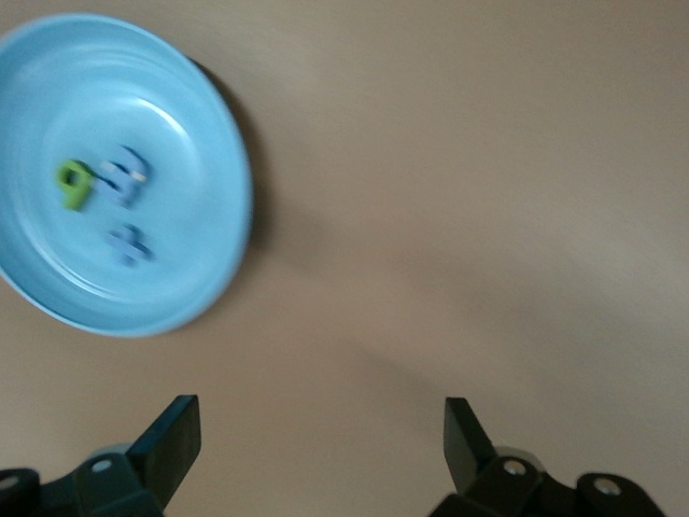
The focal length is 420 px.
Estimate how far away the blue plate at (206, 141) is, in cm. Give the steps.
Actual span ≈ 19.3 cm
Opposite edges: (126, 23), (126, 336)
Apparent span = 336 - 23 = 313 px
Distance = focal length × actual span / apparent span = 420 × 19.3 / 313 = 25.9 cm
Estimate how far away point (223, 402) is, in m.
0.312
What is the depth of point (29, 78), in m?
0.263
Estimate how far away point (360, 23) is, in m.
0.245
